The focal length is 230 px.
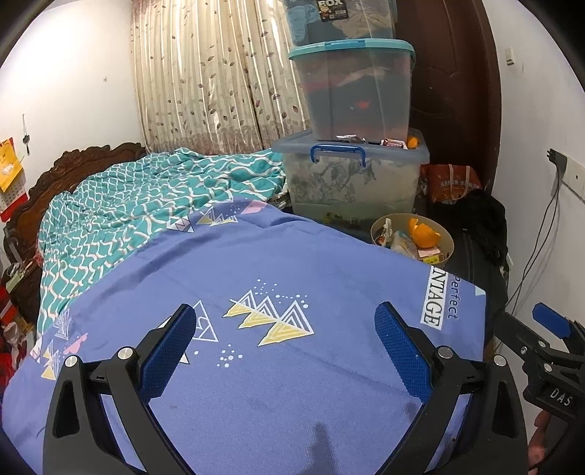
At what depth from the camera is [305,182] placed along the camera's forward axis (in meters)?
0.67

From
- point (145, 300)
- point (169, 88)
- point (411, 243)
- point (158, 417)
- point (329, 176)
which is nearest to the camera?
point (158, 417)

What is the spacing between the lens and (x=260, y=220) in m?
0.57

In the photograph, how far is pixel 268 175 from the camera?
0.90 meters

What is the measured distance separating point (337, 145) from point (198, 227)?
1.387 feet

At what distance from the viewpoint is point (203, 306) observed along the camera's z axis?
35.7 cm

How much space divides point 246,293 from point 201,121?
1.62 m

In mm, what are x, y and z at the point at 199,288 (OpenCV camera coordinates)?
(-165, 83, 397)

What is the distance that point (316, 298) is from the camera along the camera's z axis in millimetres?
344

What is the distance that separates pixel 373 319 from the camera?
29.3 cm

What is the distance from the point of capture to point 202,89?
1.28 meters

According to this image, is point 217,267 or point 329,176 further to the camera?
point 329,176

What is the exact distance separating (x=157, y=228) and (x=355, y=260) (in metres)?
0.65

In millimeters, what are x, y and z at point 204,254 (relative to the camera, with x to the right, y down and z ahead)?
(-189, 23, 493)

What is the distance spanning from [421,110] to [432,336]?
1367 millimetres

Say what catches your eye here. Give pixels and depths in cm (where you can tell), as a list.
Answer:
- clear storage box (350, 183)
- teal quilt (146, 205): 90.1 cm
- blue bedspread (256, 274): 41.3 cm
- beige waste bin (447, 244): 44.0 cm

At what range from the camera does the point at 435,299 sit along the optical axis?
0.29 metres

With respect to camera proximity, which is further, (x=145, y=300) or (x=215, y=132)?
(x=215, y=132)
